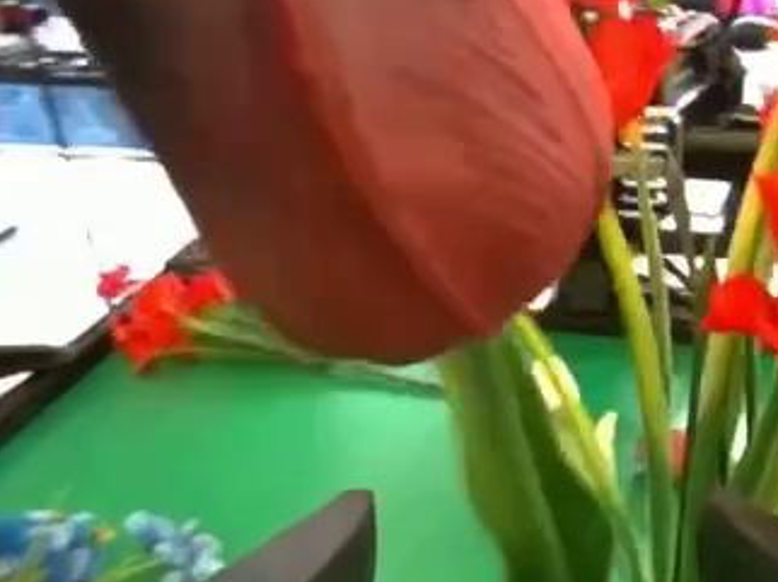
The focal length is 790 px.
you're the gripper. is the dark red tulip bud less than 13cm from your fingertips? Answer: Yes
